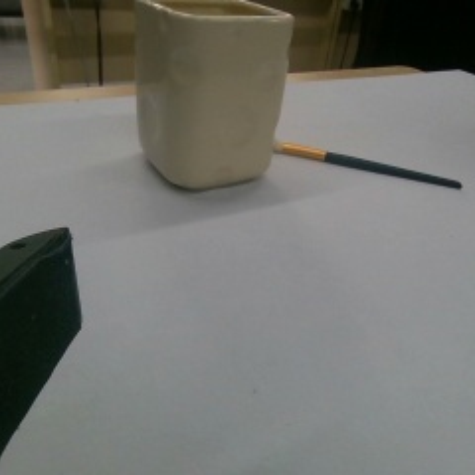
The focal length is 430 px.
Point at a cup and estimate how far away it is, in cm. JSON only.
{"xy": [212, 90], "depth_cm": 24.6}
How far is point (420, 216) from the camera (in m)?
0.301
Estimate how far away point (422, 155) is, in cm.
38.9
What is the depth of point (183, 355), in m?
0.183
